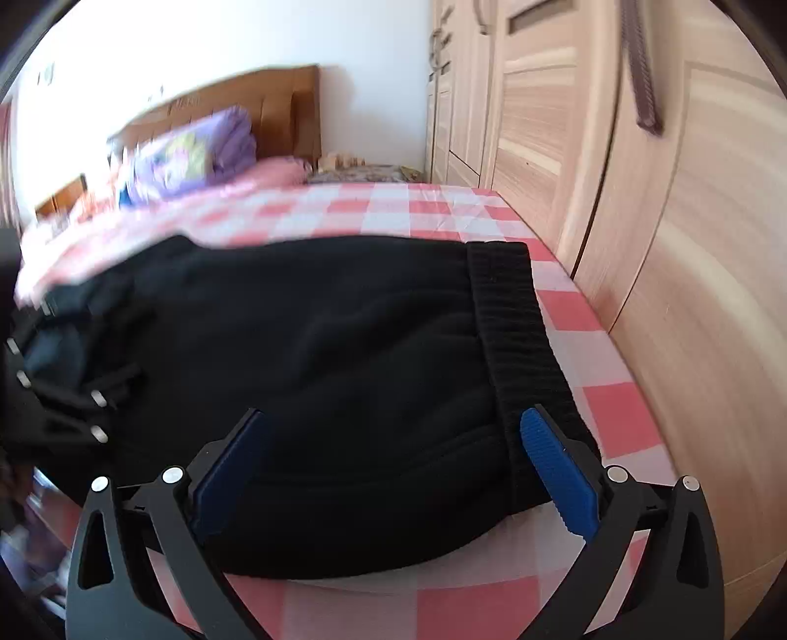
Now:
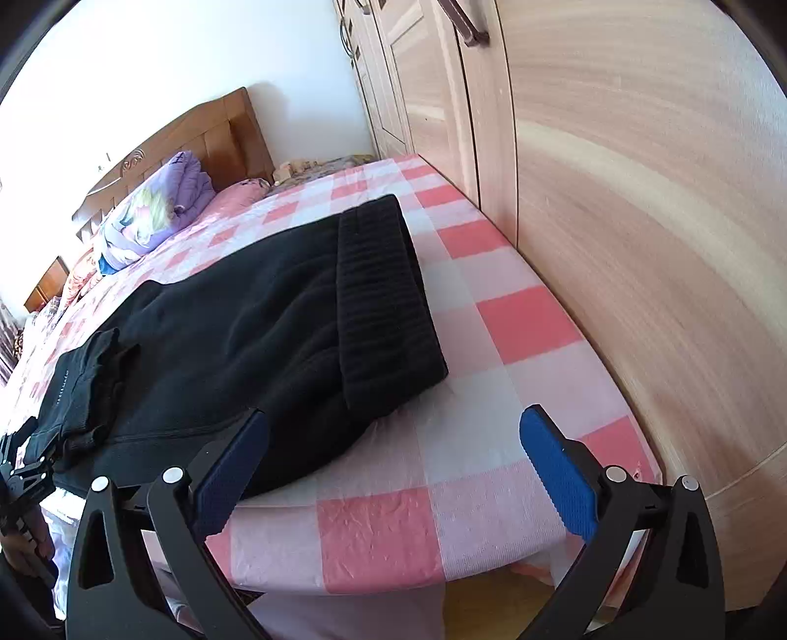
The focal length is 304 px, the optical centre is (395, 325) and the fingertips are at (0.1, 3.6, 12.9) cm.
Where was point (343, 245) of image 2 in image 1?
[478, 288]
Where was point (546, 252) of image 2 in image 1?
[644, 351]
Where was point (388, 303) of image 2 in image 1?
[545, 386]
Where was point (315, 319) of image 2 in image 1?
[450, 379]
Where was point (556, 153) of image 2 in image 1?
[696, 272]
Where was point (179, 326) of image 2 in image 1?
[215, 306]
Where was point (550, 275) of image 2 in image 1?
[641, 374]
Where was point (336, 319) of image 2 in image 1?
[491, 391]
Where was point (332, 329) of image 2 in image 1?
[483, 402]
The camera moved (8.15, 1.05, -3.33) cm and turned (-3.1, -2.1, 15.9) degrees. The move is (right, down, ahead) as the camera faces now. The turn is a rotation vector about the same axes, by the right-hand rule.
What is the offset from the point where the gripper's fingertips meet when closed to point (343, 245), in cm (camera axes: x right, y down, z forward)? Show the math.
Same point in image 1: (478, 288)
Lens distortion: small
With the camera's turn undone = (478, 288) rotated by (3.1, 2.1, -15.9) degrees = (475, 248)
Parallax in x = 475 - 343 = 132 px
Pixels from centre = 475 - 395 = 80 px
Depth = (focal length × move right - pixels from centre × move ahead) / parallax = (304 × 8.15 - 80 × (-3.33)) / 132 = (2477.6 - (-266.4)) / 132 = 2744 / 132 = 20.8 cm
Right of the camera ≈ -3.7 cm
Down from the camera ≈ -5.7 cm
Offset = (right, down, depth) - fingertips = (-3.7, -5.7, 20.8) - (0.1, 3.6, 12.9) = (-3.8, -9.3, 7.9) cm
Is that point where the fingertips would close? no
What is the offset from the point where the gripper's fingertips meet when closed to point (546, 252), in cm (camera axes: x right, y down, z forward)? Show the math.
Same point in image 1: (644, 351)
Lens distortion: too large to triangulate
Depth by eye ≈ 19.0 cm
Right of the camera ≈ 10.6 cm
Down from the camera ≈ -5.1 cm
Offset = (right, down, depth) - fingertips = (10.6, -5.1, 19.0) - (0.1, 3.6, 12.9) = (10.5, -8.7, 6.1) cm
Is that point where the fingertips would close? no
